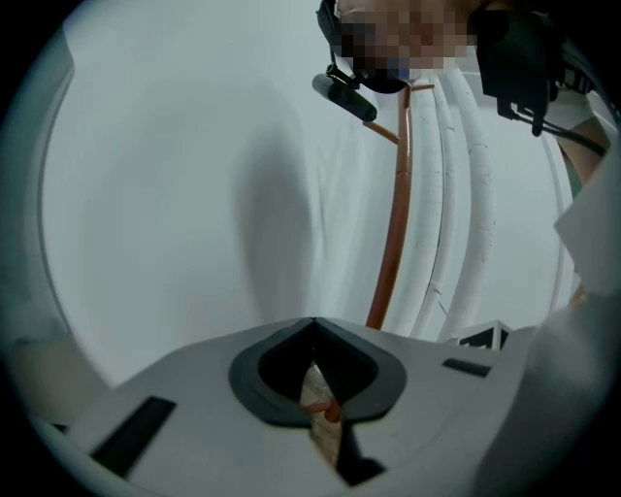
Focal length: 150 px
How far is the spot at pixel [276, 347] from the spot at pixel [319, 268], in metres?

0.383 metres

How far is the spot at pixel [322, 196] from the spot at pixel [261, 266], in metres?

0.245 metres

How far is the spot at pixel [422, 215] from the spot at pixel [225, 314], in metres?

0.574 metres

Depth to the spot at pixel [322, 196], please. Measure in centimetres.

38.7 centimetres

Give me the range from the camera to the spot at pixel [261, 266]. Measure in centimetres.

28.9 centimetres

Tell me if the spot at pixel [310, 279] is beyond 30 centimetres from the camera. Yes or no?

yes

